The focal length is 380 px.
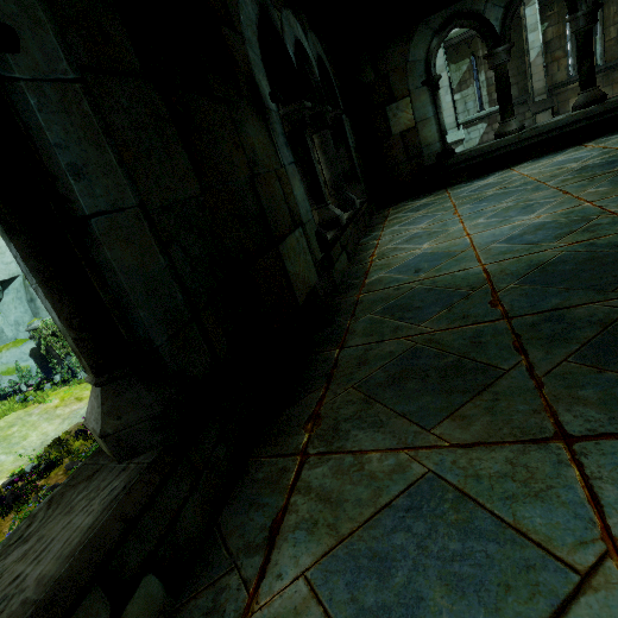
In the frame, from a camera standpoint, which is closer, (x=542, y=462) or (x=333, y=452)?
(x=542, y=462)

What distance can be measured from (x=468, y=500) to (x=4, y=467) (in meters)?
19.1

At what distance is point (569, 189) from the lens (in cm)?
374

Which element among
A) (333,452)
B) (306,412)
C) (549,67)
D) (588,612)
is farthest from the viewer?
(549,67)

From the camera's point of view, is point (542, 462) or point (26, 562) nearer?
point (26, 562)

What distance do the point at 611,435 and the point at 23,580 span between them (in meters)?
1.59

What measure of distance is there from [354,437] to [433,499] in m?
0.41

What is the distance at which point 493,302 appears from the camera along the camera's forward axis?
2.16 metres

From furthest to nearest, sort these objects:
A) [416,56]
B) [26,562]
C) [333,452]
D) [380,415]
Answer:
1. [416,56]
2. [380,415]
3. [333,452]
4. [26,562]

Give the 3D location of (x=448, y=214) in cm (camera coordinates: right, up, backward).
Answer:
(157, 106, -452)

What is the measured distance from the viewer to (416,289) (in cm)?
272

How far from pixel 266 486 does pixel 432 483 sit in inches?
23.1

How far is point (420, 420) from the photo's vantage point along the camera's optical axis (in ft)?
4.78

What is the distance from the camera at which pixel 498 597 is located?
839 millimetres

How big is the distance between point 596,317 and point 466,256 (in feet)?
4.47

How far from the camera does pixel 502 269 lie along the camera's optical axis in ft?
8.36

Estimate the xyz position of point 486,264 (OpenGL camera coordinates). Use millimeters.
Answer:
(1203, 295, -2711)

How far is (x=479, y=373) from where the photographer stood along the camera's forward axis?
5.28 feet

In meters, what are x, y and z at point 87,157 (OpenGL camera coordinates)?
(-0.66, 0.45, -1.12)

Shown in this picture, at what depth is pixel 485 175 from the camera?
20.1 feet

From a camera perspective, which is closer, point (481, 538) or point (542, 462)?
point (481, 538)

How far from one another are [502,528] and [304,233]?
2272 millimetres

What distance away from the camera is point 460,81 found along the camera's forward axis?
19.0 meters
